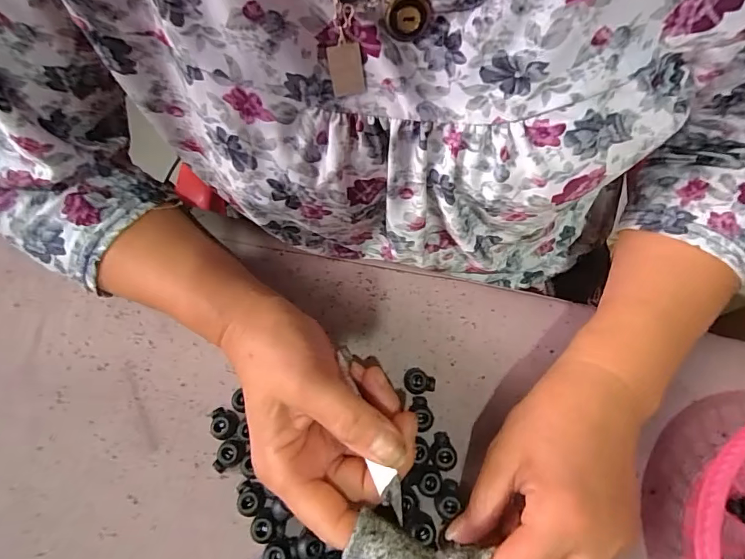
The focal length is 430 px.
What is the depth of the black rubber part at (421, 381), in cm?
28.5
